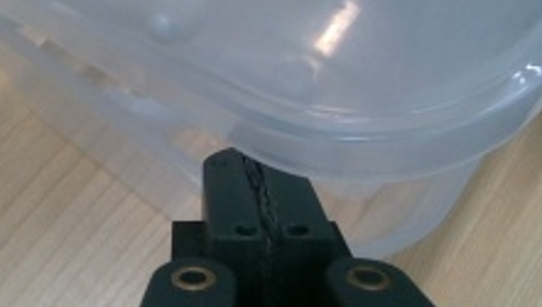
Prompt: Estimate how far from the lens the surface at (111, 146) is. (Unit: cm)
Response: Close to 23.8 centimetres.

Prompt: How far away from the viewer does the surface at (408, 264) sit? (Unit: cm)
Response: It's roughly 24.0 centimetres from the lens.

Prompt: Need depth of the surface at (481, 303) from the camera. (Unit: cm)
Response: That's 23.8 centimetres.

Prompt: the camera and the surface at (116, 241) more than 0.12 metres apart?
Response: Yep.

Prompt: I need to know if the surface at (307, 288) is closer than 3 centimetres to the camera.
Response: Nope.

